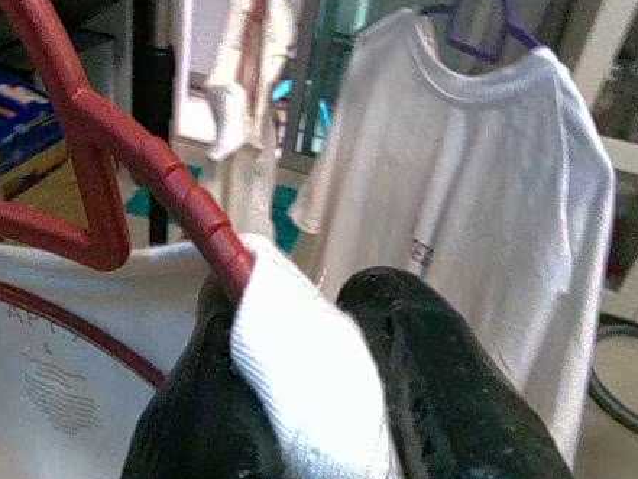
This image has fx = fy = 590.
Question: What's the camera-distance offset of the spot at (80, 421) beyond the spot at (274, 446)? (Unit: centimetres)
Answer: 11.7 centimetres

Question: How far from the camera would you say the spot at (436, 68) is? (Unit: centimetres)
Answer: 50.3 centimetres

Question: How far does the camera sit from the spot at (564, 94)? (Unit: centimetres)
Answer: 39.7 centimetres

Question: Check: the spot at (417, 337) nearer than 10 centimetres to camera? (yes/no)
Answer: yes

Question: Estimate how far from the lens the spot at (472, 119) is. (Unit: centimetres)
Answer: 48.1 centimetres

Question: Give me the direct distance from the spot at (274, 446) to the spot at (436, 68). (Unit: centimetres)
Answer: 48.7 centimetres

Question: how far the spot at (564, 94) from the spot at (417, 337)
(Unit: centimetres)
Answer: 37.6 centimetres

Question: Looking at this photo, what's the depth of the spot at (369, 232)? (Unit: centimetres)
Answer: 62.7 centimetres

